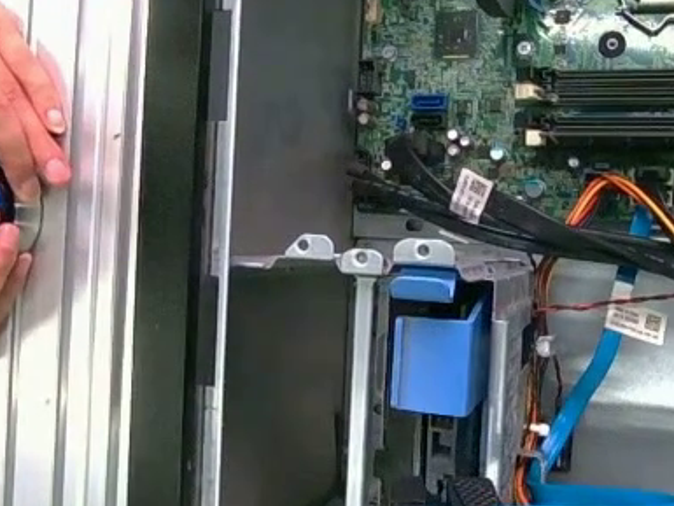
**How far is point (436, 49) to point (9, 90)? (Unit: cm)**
Roughly 25 cm.

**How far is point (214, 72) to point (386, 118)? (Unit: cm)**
Roughly 15 cm.

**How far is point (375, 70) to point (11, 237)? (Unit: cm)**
Roughly 25 cm.

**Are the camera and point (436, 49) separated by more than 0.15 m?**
yep

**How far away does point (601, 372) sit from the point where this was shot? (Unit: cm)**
Roughly 26 cm.

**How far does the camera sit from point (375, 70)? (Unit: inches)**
Maybe 13 in.

